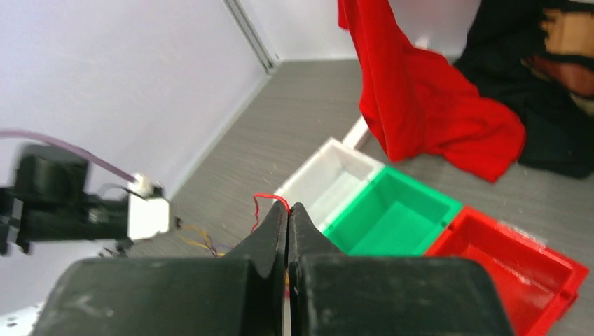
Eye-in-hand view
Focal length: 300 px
Query: Tell me the distance from the viewpoint to the surface at 432,70.
Result: 57.5 centimetres.
Query: Work out how much farther the surface at 134,127 lies from the camera than the surface at 278,255 does.
Result: 67.5 centimetres.
Query: From the camera's point of view, which is nearer: the surface at 349,55 or the surface at 391,155?
Result: The surface at 391,155.
Query: Using depth, how far is the surface at 134,127 from the surface at 211,40?
Result: 32.7 centimetres.
